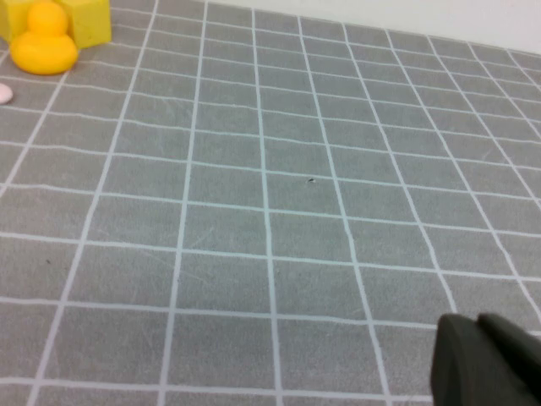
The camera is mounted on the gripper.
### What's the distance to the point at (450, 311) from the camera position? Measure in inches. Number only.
12.5

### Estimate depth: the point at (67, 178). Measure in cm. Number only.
33.3

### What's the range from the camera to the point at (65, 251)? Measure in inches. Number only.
11.5

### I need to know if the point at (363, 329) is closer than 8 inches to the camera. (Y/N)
N

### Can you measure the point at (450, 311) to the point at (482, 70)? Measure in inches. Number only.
14.8

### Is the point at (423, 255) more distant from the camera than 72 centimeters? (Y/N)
N

